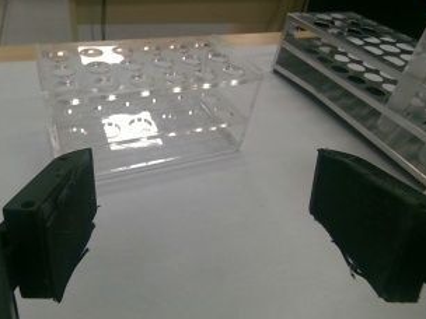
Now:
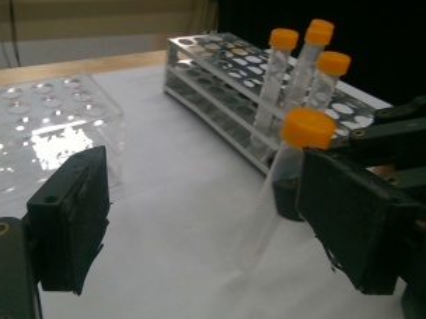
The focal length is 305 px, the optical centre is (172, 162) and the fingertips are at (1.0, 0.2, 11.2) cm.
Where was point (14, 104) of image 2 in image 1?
[154, 59]
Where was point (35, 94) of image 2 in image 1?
[174, 52]
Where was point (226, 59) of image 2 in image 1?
[355, 36]
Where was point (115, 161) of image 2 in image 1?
[239, 127]
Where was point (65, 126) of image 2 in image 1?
[204, 83]
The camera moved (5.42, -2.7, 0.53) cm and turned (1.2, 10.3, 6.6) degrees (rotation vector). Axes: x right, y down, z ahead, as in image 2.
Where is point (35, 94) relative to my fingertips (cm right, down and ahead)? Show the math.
Match in image 1: (174, 52)
Lens distortion: small
With the camera's turn undone = (174, 52) rotated by (-1.2, -10.3, -6.6) degrees = (106, 61)
Parallax in x = 106 − 35 = 71 px
Pixels from centre = 106 − 172 = -66 px
Depth = (focal length × move right − pixels from centre × move ahead) / parallax = (305 × 5.42 − (-66) × 0.53) / 71 = (1653.1 − (-34.98)) / 71 = 1688.08 / 71 = 23.8 cm
Right of the camera = (x − centre x) × depth / focal length = (35 − 172) × 23.8 / 305 = -10.7 cm
Down from the camera = (y − centre y) × depth / focal length = (94 − 162) × 23.8 / 305 = -5.3 cm
Offset = (right, down, depth) − fingertips = (-10.7, -5.3, 23.8) − (1.0, 0.2, 11.2) = (-11.7, -5.5, 12.6) cm
Between the fingers? no
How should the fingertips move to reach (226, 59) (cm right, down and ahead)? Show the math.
Match in image 1: (355, 36)
Lens distortion: small
With the camera's turn undone = (355, 36) rotated by (-1.2, -10.3, -6.6) degrees = (273, 38)
Parallax in x = 273 − 226 = 47 px
Pixels from centre = 273 − 172 = 101 px
Depth = (focal length × move right − pixels from centre × move ahead) / parallax = (305 × 5.42 − 101 × 0.53) / 47 = (1653.1 − 53.53) / 47 = 1599.57 / 47 = 34.0 cm
Right of the camera = (x − centre x) × depth / focal length = (226 − 172) × 34.0 / 305 = 6.0 cm
Down from the camera = (y − centre y) × depth / focal length = (59 − 162) × 34.0 / 305 = -11.5 cm
Offset = (right, down, depth) − fingertips = (6.0, -11.5, 34.0) − (1.0, 0.2, 11.2) = (5.0, -11.7, 22.8) cm
Between the fingers? no
